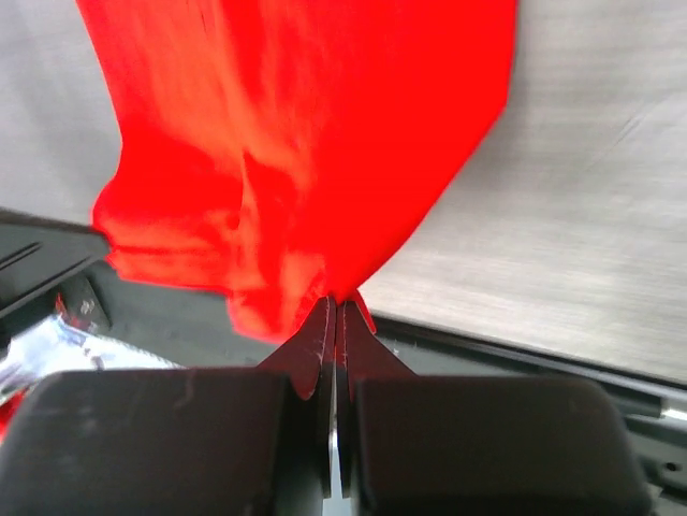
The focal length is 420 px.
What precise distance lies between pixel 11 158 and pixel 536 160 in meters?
0.44

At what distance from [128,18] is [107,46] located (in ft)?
0.08

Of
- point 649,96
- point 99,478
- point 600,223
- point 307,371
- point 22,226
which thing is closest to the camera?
point 99,478

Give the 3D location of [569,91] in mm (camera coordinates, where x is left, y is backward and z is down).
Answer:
(-81, -151, -60)

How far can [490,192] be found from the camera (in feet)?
0.60

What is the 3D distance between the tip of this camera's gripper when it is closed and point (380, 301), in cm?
10.1

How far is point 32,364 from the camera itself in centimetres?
66.0

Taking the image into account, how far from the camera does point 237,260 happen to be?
0.824ft

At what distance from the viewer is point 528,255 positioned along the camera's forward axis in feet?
0.62

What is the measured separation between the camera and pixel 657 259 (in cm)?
16.4

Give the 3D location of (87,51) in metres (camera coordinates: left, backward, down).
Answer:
(0.161, -0.259, -0.128)

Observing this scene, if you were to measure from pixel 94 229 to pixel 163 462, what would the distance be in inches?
10.60

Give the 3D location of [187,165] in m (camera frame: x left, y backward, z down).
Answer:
(0.097, -0.257, -0.057)

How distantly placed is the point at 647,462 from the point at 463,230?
149mm

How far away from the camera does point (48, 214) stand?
1.297 feet

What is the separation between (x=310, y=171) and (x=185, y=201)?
0.09 metres

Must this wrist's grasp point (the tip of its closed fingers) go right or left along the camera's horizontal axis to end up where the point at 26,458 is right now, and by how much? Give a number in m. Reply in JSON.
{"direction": "left", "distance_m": 0.021}

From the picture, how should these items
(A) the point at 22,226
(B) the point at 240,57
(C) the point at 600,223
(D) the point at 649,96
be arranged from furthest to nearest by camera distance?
(A) the point at 22,226 → (B) the point at 240,57 → (C) the point at 600,223 → (D) the point at 649,96

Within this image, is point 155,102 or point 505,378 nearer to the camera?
point 505,378

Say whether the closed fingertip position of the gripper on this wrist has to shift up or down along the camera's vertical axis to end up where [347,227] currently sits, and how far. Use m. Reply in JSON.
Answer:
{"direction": "up", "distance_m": 0.034}

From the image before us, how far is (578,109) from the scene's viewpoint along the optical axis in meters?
0.15

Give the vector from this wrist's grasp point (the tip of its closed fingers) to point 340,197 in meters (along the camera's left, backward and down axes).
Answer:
(-0.001, -0.067, -0.049)

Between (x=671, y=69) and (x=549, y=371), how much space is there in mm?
142

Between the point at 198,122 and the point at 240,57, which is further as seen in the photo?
the point at 198,122

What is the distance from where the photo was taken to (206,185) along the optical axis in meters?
0.25

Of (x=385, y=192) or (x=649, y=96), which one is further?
(x=385, y=192)

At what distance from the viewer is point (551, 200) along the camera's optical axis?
0.17m
